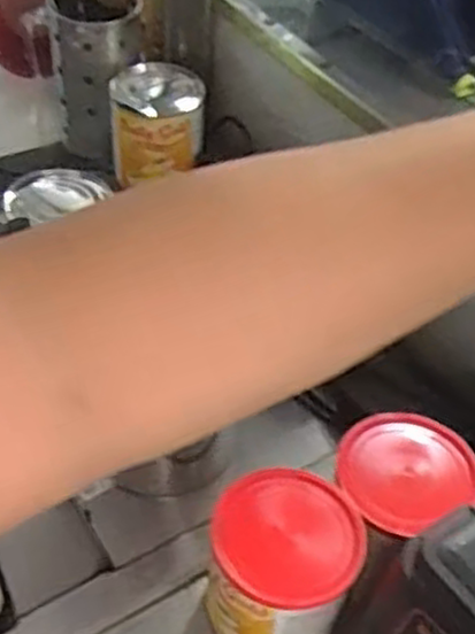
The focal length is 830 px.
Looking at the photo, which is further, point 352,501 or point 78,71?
point 78,71

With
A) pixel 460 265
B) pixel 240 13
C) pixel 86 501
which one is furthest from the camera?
pixel 240 13

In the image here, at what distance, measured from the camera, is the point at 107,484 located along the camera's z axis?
69.9cm

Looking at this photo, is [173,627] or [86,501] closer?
[173,627]

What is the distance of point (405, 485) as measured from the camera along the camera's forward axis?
586mm

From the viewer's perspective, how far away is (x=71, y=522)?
0.681 meters

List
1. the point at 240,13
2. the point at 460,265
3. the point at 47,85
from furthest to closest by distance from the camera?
the point at 47,85 > the point at 240,13 > the point at 460,265

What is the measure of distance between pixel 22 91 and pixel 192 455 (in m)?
0.656

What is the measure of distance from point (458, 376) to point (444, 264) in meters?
0.516

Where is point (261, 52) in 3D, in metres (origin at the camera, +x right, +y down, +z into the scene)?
(0.026, -0.295, 0.943)

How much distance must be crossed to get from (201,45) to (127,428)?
0.801 metres

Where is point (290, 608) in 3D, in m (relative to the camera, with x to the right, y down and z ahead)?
(0.033, 0.185, 0.519)

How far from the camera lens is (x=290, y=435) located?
2.446 ft

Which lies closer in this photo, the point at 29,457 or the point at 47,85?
the point at 29,457

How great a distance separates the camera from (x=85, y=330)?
0.229 metres

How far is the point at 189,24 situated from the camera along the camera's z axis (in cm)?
93.7

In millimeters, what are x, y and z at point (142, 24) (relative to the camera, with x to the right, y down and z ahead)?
(-110, -334, 958)

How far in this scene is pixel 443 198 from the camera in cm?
23.5

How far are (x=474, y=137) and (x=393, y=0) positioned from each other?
1018mm

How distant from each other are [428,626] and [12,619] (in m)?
0.324

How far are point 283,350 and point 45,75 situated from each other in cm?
98.9

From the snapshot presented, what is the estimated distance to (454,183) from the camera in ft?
0.779

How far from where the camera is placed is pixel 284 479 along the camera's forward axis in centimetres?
57.0
